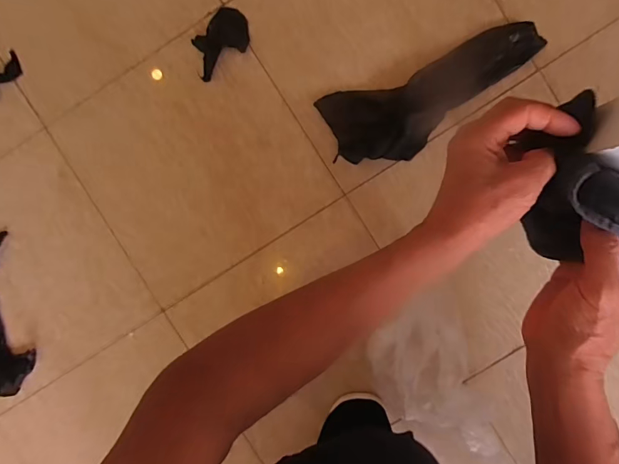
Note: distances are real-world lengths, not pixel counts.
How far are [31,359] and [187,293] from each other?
220mm

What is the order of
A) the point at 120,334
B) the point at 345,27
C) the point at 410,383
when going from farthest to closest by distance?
the point at 120,334
the point at 345,27
the point at 410,383

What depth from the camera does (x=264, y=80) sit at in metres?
0.514

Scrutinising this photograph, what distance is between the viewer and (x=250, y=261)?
1.775ft

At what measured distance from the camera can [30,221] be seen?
0.564 meters

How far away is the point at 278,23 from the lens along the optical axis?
1.665 ft

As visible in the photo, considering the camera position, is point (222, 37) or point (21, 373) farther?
point (21, 373)

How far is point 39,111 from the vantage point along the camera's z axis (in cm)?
55.0

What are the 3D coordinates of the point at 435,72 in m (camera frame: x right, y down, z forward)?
(0.150, -0.189, 0.471)

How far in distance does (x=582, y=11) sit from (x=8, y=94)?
0.712 meters

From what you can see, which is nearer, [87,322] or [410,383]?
[410,383]

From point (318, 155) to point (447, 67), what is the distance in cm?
18.7

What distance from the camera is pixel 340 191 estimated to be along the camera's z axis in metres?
0.515

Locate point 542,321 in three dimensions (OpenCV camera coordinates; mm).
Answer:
(165, 63, 274)

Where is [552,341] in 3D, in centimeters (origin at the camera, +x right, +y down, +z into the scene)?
(16.7, 7.5, 26.6)

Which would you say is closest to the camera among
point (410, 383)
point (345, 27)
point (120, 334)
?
point (410, 383)

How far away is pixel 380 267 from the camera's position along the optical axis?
0.909ft

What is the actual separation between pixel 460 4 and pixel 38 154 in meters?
0.555

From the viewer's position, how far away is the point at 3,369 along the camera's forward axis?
0.587m

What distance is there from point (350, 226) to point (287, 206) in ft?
0.276

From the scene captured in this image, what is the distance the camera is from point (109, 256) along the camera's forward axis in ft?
1.816

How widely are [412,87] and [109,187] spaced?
401mm

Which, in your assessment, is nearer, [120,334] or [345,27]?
[345,27]
